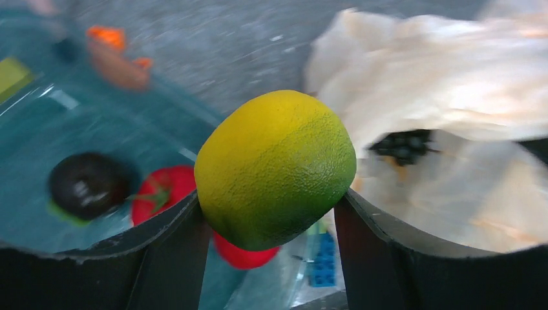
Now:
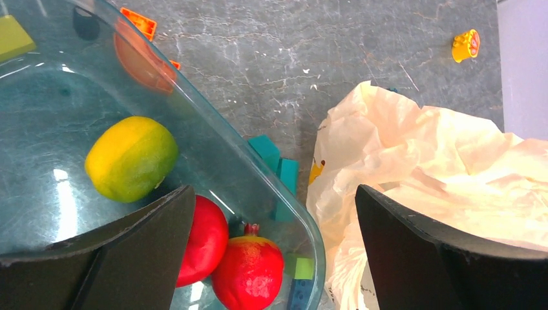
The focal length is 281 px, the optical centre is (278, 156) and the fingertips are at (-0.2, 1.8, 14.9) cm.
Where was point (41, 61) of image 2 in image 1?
[38, 89]
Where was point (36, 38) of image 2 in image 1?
[30, 71]
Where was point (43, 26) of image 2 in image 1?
[31, 60]
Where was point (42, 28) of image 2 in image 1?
[34, 62]
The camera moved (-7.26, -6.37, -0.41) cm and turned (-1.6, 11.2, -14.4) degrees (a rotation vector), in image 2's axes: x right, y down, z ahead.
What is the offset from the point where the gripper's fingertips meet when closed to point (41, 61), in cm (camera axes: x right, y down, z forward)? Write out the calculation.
In image 1: (38, 89)
Lens distortion: small
Without the rotation = (38, 89) rotated by (1.6, -11.2, 14.4) degrees = (-47, -14)
Disparity in x = -47 - 41 = -88 px
Pixels from centre = -47 - 278 = -325 px
Depth = (focal length · move right - pixels from centre · move ahead) / disparity = (281 · (-7.26) - (-325) · (-0.41)) / (-88) = (-2040.06 - 133.25) / (-88) = -2173.31 / (-88) = 24.7 cm
Right of the camera ≈ -21.1 cm
Down from the camera ≈ -8.4 cm
From the fingertips = (right, down, depth) - fingertips = (-21.1, -8.4, 24.7) - (-0.2, 1.8, 14.9) = (-20.9, -10.2, 9.8) cm
Between the fingers? no
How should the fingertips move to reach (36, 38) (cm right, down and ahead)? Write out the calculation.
In image 1: (30, 71)
Lens distortion: small
Without the rotation = (30, 71) rotated by (1.6, -11.2, 14.4) degrees = (-53, -39)
Disparity in x = -53 - 36 = -89 px
Pixels from centre = -53 - 278 = -331 px
Depth = (focal length · move right - pixels from centre · move ahead) / disparity = (281 · (-7.26) - (-331) · (-0.41)) / (-89) = (-2040.06 - 135.71) / (-89) = -2175.77 / (-89) = 24.4 cm
Right of the camera ≈ -21.3 cm
Down from the camera ≈ -10.4 cm
From the fingertips = (right, down, depth) - fingertips = (-21.3, -10.4, 24.4) - (-0.2, 1.8, 14.9) = (-21.1, -12.2, 9.5) cm
Between the fingers? no
